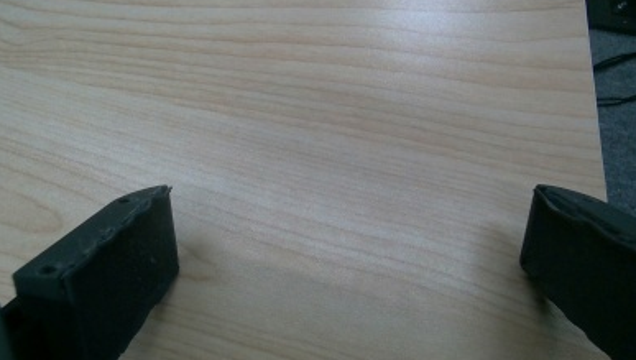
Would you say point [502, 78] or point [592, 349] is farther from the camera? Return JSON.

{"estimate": "point [502, 78]"}

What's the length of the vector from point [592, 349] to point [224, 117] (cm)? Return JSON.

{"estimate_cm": 12.0}

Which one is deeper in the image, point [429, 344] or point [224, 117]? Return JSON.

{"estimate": "point [224, 117]"}

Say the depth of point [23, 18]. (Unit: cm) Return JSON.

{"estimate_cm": 13.9}

